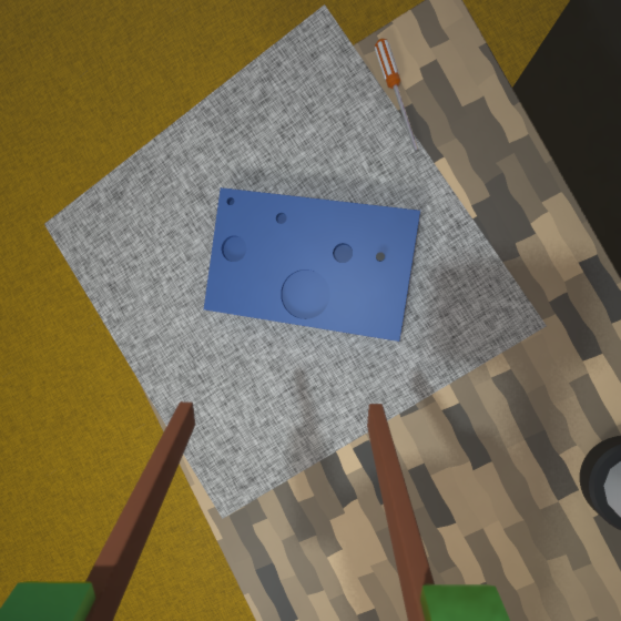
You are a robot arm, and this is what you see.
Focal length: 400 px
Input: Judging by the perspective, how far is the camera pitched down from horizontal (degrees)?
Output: 81
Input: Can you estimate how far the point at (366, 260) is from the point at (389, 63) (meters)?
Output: 0.202
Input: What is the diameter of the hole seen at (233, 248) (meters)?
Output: 0.028
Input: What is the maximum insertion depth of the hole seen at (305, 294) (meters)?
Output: 0.006
